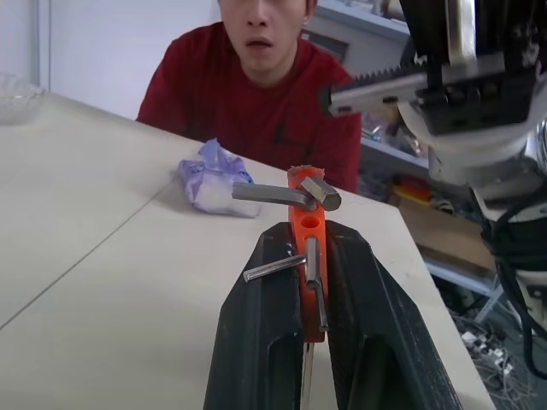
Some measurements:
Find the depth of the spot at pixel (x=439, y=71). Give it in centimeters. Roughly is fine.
11 centimeters
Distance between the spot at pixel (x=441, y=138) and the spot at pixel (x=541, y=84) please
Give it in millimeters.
38 millimeters
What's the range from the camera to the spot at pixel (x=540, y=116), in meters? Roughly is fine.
0.13 meters
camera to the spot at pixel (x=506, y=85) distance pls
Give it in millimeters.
114 millimeters
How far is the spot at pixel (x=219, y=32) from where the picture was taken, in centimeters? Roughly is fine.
70 centimeters
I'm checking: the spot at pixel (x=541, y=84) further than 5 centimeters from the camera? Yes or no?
yes
